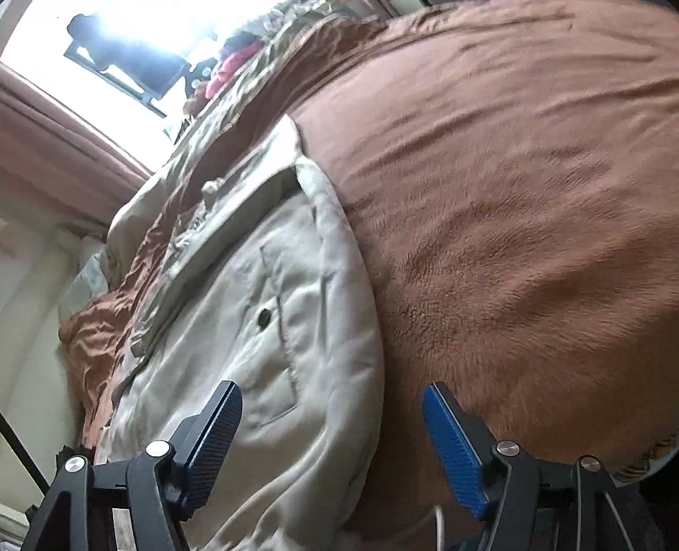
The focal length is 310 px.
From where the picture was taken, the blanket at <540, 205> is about 15 centimetres away.
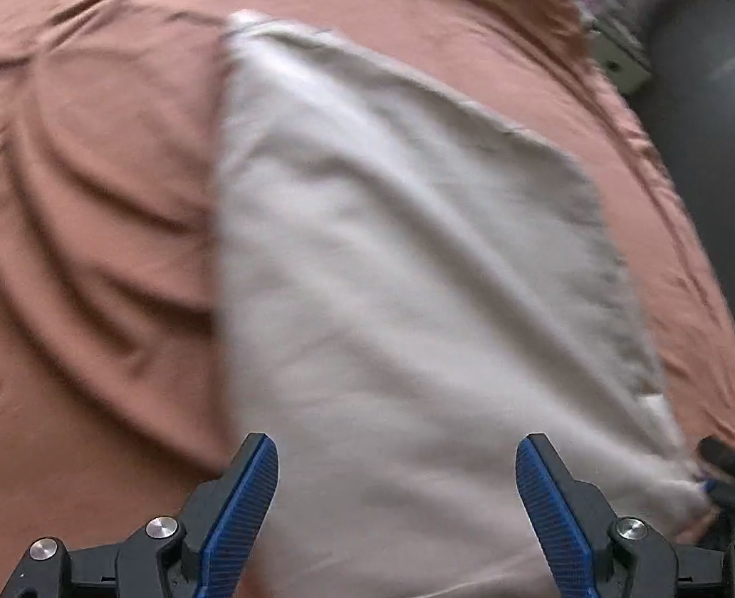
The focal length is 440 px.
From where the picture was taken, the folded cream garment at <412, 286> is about 21 centimetres away.
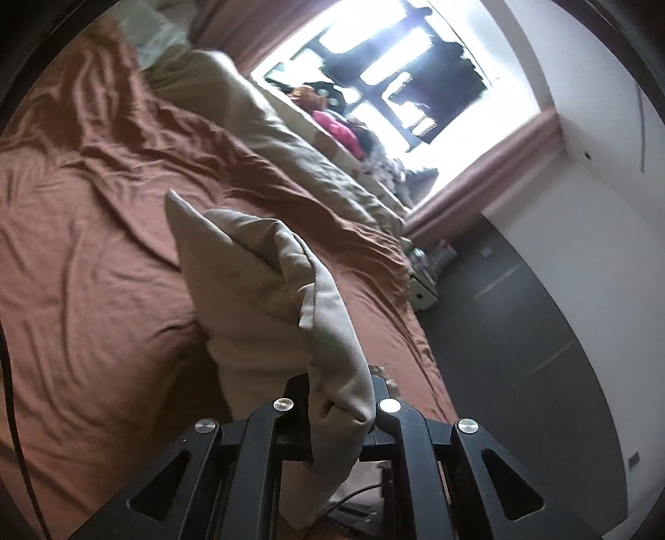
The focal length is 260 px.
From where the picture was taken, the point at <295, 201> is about 73 centimetres away.
